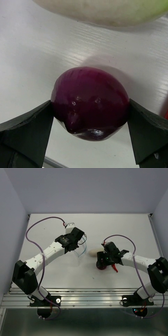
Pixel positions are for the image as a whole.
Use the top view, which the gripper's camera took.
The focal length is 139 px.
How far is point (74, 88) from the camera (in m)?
0.113
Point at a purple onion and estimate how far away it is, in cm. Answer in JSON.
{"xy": [90, 101], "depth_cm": 10.9}
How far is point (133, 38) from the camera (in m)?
0.134
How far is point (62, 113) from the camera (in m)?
0.115
